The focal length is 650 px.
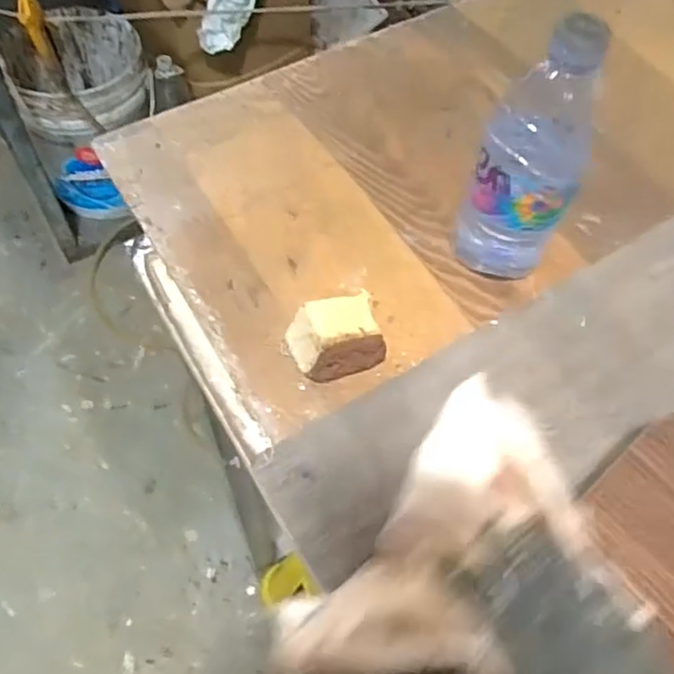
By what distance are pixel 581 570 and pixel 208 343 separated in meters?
0.28

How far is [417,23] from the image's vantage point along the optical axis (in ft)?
2.17

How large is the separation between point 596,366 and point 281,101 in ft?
1.20

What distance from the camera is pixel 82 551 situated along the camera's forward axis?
1.19 meters

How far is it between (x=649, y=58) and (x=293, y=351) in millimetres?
490

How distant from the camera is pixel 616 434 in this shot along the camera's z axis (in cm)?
43.7

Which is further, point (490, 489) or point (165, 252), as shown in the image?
point (165, 252)

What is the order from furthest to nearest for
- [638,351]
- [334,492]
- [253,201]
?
[253,201] > [638,351] > [334,492]

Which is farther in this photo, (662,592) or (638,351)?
(638,351)

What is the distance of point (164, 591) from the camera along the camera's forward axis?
1156mm

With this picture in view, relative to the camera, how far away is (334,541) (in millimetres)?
395

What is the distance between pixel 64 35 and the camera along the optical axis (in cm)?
138.1

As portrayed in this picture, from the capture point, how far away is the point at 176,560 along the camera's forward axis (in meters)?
1.19

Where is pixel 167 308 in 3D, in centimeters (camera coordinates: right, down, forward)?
(-12.5, -2.1, 48.3)

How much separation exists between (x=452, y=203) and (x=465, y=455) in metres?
0.24

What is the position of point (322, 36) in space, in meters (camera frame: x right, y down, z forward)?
(-0.039, -0.795, 1.733)

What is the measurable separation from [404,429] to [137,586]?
0.92 metres

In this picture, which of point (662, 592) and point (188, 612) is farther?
point (188, 612)

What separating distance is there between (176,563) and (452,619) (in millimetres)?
996

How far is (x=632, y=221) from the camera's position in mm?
536

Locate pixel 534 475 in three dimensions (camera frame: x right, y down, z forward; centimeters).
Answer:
(10.7, 7.5, 35.3)

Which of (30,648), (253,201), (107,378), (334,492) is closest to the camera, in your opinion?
(334,492)

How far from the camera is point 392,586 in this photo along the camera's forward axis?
31.0cm
